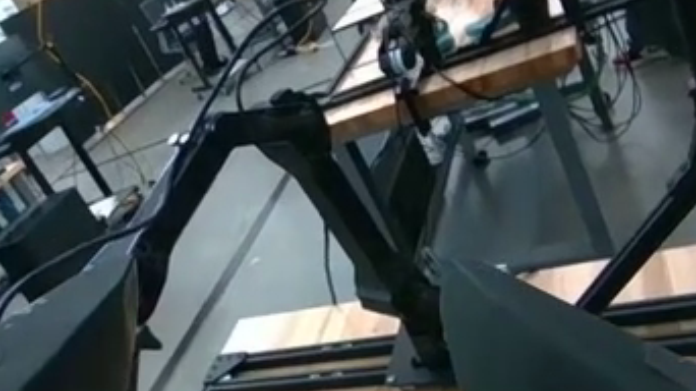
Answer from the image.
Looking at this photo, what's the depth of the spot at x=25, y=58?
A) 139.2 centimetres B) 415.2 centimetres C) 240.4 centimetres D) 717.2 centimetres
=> B) 415.2 centimetres
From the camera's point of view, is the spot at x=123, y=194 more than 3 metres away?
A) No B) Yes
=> B) Yes
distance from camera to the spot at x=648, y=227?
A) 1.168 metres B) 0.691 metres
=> B) 0.691 metres
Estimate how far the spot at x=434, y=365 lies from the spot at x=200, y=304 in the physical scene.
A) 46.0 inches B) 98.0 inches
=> B) 98.0 inches
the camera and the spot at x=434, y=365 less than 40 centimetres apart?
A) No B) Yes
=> A) No
